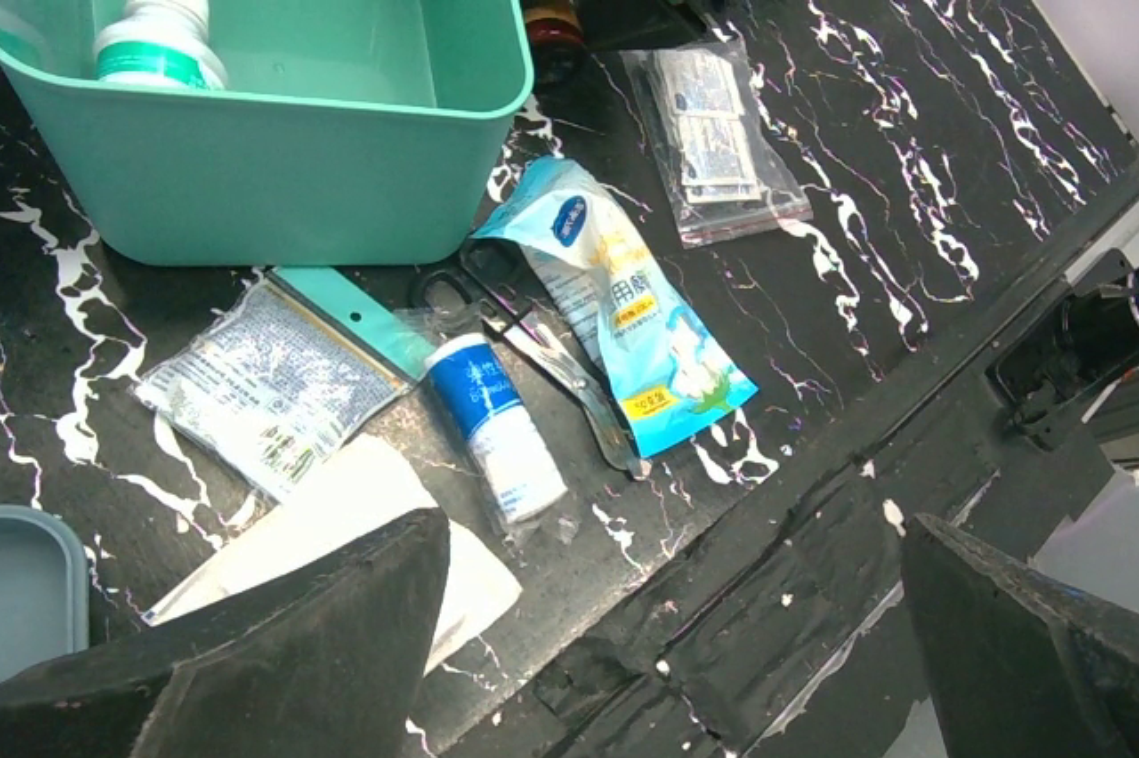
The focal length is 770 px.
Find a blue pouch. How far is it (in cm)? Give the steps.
Position in the image: (678, 383)
Endpoints: (520, 186), (704, 426)
Apparent size = √((704 − 520)² + (426 − 186)²) = 302 px
Actual size ≈ 14.6 cm
Depth = focal length × actual size ÷ apparent size = 770 × 14.6 ÷ 302 = 37.2 cm
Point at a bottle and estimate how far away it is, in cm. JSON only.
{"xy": [155, 52], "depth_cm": 29.4}
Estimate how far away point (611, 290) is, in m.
0.370
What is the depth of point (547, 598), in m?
0.351
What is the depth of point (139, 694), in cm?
6.5
